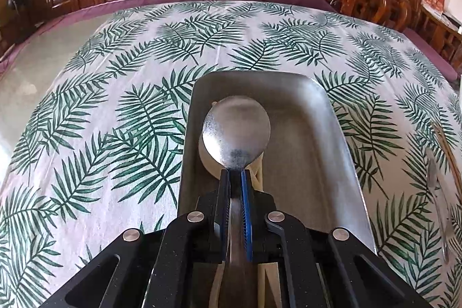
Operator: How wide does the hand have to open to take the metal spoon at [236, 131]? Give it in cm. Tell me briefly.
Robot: That'd be about 4.5 centimetres.
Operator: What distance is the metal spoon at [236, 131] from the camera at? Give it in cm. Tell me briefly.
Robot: Approximately 13.1 centimetres.
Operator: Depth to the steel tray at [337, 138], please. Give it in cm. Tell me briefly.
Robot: It's 15.5 centimetres away.
